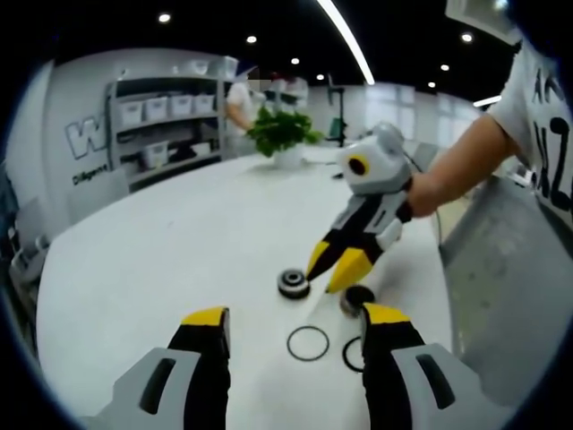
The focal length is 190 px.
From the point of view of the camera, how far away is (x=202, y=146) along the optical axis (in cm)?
229.6

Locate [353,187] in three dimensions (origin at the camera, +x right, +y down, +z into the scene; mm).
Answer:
(79, -43, 235)

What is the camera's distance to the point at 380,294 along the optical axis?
0.223 metres

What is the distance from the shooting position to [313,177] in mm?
748

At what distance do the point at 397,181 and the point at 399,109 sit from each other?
18.012 ft

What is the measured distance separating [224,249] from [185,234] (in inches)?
4.85

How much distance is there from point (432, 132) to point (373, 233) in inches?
218.18

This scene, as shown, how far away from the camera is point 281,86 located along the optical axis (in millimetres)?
3123

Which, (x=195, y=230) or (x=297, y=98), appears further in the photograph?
(x=297, y=98)

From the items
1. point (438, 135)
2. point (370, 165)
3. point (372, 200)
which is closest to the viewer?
point (370, 165)

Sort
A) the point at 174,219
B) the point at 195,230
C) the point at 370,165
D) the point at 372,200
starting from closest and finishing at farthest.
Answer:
the point at 370,165
the point at 372,200
the point at 195,230
the point at 174,219

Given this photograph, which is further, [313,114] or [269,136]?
[313,114]

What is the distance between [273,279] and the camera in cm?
25.8

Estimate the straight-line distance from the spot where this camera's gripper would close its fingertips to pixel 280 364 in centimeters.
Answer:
8.9

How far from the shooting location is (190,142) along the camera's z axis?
2234 mm

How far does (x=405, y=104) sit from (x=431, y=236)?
5.398 meters

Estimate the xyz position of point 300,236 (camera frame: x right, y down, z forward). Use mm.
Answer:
(15, 30, 358)

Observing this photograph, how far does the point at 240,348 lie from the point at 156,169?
7.222ft

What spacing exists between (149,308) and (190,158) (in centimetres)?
235.2

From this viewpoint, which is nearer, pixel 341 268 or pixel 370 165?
pixel 341 268

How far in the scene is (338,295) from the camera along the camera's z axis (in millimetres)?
229

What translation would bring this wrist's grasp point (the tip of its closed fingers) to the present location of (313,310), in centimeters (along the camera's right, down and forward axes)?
(2.2, 4.9, 9.4)

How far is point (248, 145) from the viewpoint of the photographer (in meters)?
1.377

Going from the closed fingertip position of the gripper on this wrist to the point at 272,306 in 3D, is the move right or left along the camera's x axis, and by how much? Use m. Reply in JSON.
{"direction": "left", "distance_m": 0.028}

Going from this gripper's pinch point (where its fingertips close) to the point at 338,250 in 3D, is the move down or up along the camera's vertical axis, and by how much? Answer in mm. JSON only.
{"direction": "up", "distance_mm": 24}

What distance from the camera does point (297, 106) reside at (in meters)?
4.056

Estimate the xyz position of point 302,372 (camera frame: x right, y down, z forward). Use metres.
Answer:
(0.009, 0.144, 0.139)
